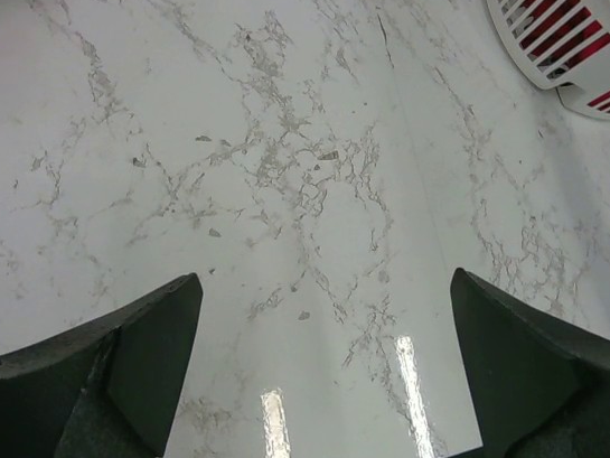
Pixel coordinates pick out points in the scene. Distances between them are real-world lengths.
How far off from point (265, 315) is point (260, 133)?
0.578ft

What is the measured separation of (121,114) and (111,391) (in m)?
0.342

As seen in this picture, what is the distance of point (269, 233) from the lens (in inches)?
15.59

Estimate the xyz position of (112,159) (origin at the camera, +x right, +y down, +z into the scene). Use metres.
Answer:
(-0.158, -0.057, 0.367)

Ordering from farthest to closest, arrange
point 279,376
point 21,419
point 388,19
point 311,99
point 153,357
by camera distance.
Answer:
1. point 388,19
2. point 311,99
3. point 279,376
4. point 153,357
5. point 21,419

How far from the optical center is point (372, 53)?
1.751ft

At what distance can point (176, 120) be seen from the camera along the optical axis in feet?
1.318

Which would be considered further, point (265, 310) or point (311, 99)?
point (311, 99)

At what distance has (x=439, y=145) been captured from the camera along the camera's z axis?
20.48 inches

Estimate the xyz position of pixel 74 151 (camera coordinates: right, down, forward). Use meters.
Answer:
(-0.184, -0.062, 0.358)

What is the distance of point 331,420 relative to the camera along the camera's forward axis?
0.357 meters

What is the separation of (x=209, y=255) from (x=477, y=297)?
0.277 metres

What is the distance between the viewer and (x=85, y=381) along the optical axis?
82mm

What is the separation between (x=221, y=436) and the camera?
12.74 inches

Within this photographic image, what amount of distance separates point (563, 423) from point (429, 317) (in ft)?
1.189

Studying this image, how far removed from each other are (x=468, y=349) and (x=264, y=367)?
247 mm

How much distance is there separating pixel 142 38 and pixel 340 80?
209mm

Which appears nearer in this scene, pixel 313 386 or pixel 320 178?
pixel 313 386

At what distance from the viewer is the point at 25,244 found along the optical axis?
0.322 meters

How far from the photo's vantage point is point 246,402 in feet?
1.110

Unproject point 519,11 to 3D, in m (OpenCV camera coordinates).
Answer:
(0.311, -0.314, 0.613)

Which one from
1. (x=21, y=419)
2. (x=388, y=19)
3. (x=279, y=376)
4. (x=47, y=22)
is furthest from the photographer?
(x=388, y=19)

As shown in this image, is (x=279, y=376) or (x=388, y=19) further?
(x=388, y=19)
